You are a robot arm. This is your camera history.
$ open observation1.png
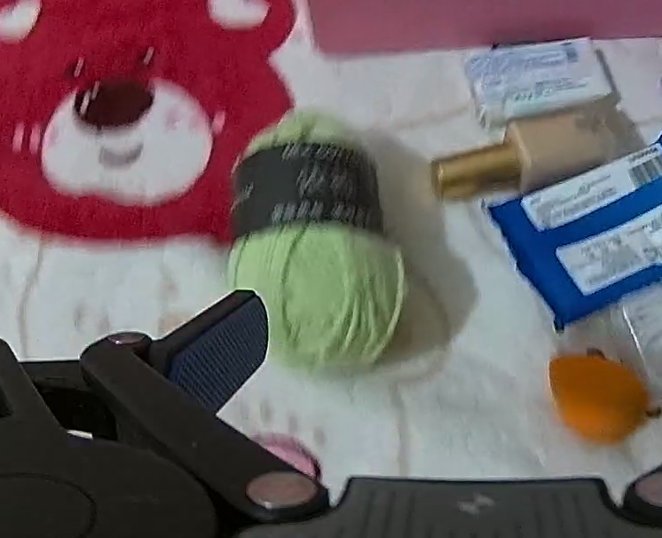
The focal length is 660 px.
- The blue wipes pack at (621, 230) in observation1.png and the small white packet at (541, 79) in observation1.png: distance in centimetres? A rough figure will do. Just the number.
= 10
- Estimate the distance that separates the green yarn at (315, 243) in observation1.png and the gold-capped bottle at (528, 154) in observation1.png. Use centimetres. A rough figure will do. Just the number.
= 13
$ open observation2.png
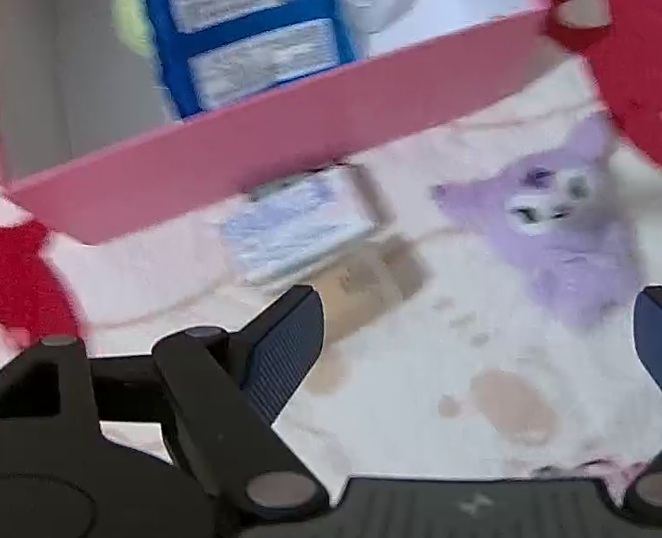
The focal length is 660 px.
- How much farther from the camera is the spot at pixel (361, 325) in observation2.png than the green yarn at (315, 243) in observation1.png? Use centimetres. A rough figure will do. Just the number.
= 9
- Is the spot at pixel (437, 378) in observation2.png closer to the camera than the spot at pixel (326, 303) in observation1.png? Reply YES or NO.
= NO
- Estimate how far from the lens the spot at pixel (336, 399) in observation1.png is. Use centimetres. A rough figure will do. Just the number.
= 32
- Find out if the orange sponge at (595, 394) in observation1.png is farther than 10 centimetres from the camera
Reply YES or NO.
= YES
